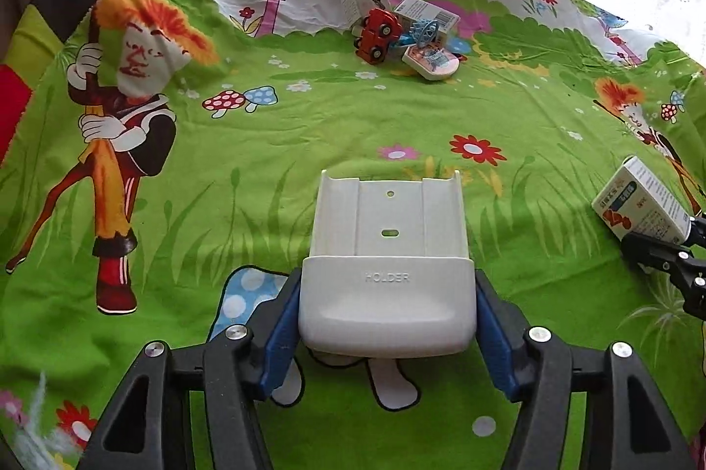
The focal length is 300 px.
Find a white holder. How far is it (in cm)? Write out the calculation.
Position in the image: (387, 271)
Edges: (303, 263), (473, 265)
Apparent size = √((473 - 303)² + (265 - 263)²) = 170 px
True size ≈ 6.0 cm
Distance from the camera = focal length · true size / apparent size = 300 · 6.0 / 170 = 10.6 cm
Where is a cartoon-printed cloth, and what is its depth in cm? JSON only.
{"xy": [175, 139], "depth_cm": 17.8}
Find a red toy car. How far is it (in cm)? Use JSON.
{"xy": [382, 29], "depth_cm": 25.5}
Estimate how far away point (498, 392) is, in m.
0.101
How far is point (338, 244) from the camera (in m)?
0.115
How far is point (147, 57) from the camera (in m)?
0.159
